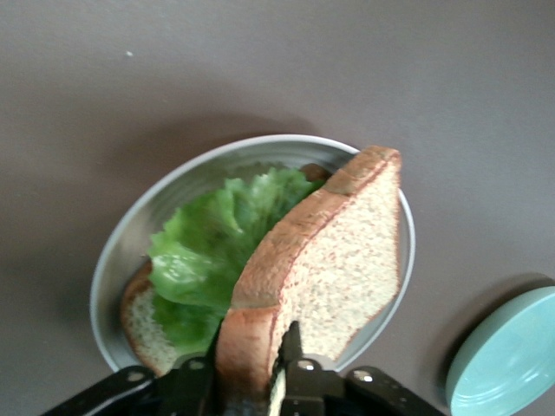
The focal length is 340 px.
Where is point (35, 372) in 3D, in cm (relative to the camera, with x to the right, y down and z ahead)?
(-14.9, 9.8, 20.2)

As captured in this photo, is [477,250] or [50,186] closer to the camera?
[50,186]

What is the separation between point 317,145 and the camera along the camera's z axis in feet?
0.580

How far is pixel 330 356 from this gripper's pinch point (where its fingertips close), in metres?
0.048

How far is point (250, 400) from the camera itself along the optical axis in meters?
0.112

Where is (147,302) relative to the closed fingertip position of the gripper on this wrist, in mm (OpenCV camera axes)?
(-59, -15, 11)

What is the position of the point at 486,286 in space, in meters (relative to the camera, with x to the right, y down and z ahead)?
(0.200, 0.073, 0.325)

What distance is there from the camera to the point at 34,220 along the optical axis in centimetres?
16.7

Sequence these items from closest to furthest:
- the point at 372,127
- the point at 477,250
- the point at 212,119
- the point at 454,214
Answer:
the point at 212,119
the point at 372,127
the point at 454,214
the point at 477,250

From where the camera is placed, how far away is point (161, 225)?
0.577 ft

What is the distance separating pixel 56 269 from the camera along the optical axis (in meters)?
0.181

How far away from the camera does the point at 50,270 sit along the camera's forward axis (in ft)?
0.591

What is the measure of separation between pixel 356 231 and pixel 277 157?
56 mm

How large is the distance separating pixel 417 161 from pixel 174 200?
0.163m

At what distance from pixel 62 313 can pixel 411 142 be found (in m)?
0.240

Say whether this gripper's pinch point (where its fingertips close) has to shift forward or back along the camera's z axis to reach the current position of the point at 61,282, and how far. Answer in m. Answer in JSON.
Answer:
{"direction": "forward", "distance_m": 0.020}

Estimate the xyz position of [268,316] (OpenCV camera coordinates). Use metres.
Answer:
(-0.004, 0.036, 0.114)

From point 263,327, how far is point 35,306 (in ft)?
0.493

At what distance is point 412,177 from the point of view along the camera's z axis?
23.6cm

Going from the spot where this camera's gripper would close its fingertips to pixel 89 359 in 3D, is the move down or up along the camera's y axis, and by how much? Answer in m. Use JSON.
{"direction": "down", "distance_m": 0.032}

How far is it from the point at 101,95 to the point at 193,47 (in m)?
0.048

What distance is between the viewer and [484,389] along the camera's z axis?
1.318 feet

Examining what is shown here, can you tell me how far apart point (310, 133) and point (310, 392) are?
5.51 inches

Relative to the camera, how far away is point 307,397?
0.304ft

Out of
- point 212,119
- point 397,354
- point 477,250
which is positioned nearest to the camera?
point 212,119

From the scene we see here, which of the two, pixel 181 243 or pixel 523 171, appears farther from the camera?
pixel 523 171

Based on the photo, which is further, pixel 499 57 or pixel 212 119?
pixel 499 57
